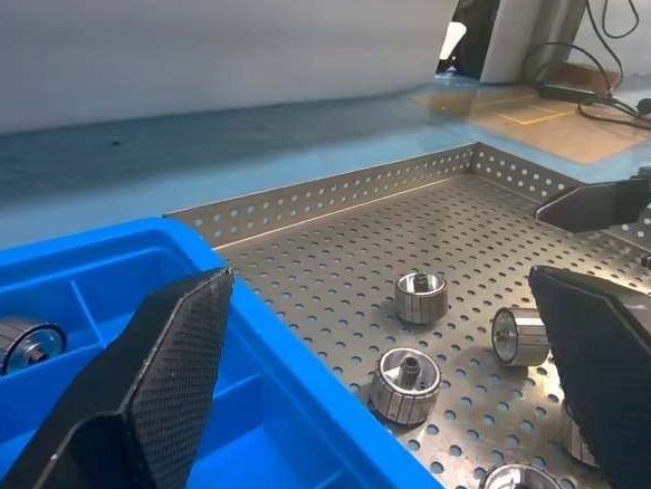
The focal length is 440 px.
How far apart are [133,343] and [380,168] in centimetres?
41.7

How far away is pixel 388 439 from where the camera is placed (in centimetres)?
15.6

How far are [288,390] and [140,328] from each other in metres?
0.123

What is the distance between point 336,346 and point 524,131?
619 mm

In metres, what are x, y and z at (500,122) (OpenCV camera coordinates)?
(0.310, -0.217, 0.767)

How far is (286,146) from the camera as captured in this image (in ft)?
1.843

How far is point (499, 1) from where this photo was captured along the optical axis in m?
0.907

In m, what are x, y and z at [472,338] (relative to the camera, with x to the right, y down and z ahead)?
(0.097, 0.062, 0.287)

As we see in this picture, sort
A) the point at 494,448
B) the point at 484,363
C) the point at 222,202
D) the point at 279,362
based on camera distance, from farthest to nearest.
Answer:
the point at 222,202 > the point at 484,363 > the point at 494,448 > the point at 279,362

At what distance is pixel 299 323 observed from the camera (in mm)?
289

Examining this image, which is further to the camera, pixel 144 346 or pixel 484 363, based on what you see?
pixel 484 363

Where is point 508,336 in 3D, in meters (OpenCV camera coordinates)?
(0.112, 0.057, 0.266)

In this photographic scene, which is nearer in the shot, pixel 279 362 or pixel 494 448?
pixel 279 362

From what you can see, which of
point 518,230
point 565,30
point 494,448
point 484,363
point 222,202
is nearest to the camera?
point 494,448

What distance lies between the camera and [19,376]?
0.190 metres

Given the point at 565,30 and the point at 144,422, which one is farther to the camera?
the point at 565,30

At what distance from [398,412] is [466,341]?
8.3 cm

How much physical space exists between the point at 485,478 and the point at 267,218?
0.261m

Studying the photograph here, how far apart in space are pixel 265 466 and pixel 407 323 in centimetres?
13.8

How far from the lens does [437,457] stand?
21.1 centimetres

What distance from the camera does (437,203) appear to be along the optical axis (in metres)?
0.464

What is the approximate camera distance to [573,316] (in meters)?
0.084

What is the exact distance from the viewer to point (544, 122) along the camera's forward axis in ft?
2.607
